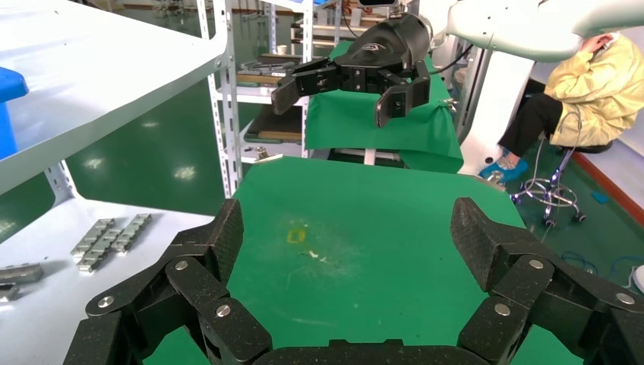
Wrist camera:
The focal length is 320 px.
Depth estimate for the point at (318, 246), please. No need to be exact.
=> 29 in
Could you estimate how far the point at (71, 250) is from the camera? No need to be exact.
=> 27 in
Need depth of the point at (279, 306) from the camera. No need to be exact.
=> 23 in
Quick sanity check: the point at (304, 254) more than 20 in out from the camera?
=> yes
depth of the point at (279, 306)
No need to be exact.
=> 23 in
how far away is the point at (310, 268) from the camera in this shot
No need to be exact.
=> 27 in
